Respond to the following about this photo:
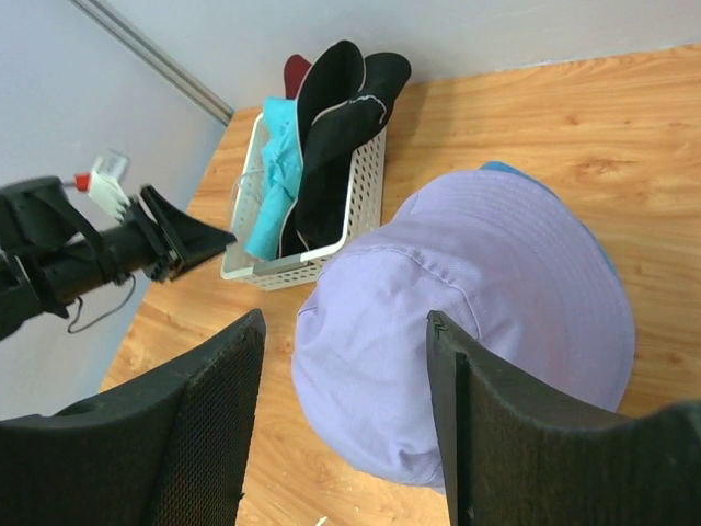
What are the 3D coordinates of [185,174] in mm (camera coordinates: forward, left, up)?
(964, 334, 179)

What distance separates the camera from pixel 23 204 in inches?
17.38

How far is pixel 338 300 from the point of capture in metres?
0.272

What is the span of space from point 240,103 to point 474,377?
980 mm

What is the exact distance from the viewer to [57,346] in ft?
2.712

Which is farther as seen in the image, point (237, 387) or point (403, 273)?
point (403, 273)

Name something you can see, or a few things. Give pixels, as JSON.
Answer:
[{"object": "blue hat", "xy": [510, 168]}]

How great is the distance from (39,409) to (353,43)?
785mm

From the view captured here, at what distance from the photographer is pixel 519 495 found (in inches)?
2.43

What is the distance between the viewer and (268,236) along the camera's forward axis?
58.8 cm

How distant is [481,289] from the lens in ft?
0.801

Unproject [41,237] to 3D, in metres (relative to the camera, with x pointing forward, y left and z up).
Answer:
(0.452, 0.293, 0.024)

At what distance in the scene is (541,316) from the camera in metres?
0.265

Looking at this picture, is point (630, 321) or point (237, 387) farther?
point (630, 321)

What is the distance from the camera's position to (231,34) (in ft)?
2.510

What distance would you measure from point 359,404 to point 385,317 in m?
0.057

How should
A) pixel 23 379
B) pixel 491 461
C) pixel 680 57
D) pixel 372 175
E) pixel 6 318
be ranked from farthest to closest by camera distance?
pixel 23 379
pixel 372 175
pixel 680 57
pixel 6 318
pixel 491 461

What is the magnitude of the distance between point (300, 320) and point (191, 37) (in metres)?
0.709
